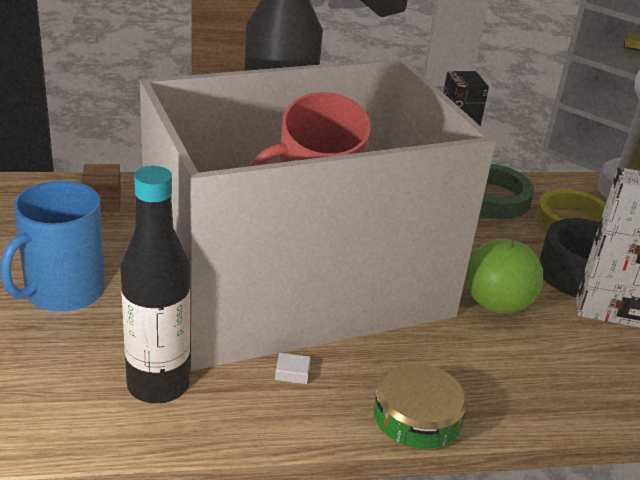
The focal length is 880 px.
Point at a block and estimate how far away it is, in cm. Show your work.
Location: (292, 368)
Edges: (277, 366), (308, 370)
Apparent size = √((308 − 277)² + (370 − 366)²) = 31 px
Physical size ≈ 3.0 cm
Distance from the camera = focal length × physical size ÷ apparent size = 880 × 3.0 ÷ 31 = 85.2 cm
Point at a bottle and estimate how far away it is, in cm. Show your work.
Location: (155, 295)
Edges: (121, 285), (189, 285)
Apparent size = 189 − 121 = 68 px
Physical size ≈ 5.8 cm
Distance from the camera = focal length × physical size ÷ apparent size = 880 × 5.8 ÷ 68 = 75.1 cm
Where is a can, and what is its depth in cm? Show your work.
Location: (420, 406)
Edges: (375, 397), (464, 415)
Apparent size = √((464 − 375)² + (415 − 397)²) = 91 px
Physical size ≈ 8.3 cm
Distance from the camera = focal length × physical size ÷ apparent size = 880 × 8.3 ÷ 91 = 80.3 cm
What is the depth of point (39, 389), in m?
0.827
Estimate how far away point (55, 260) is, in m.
0.884
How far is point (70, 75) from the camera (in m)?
2.986
